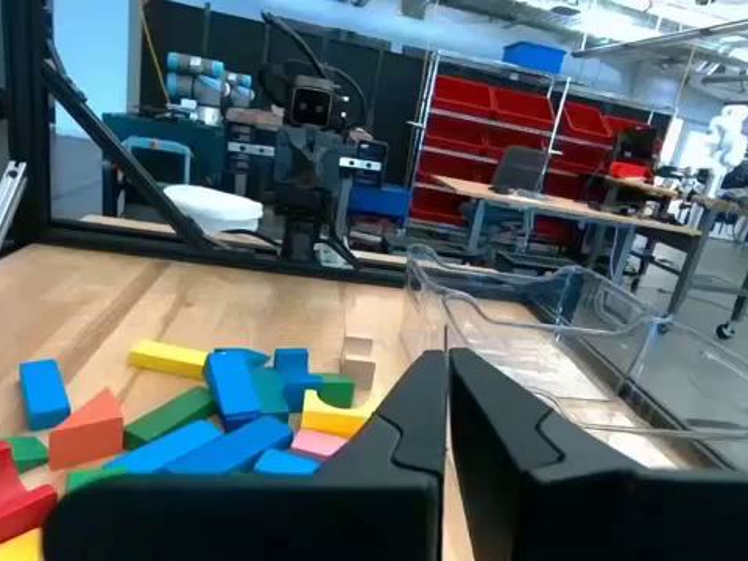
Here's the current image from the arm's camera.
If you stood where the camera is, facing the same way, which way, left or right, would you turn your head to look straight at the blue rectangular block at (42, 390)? Left.
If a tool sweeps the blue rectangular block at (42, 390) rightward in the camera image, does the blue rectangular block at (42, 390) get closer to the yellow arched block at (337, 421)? Yes.
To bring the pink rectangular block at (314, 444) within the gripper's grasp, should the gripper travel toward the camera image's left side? Yes.
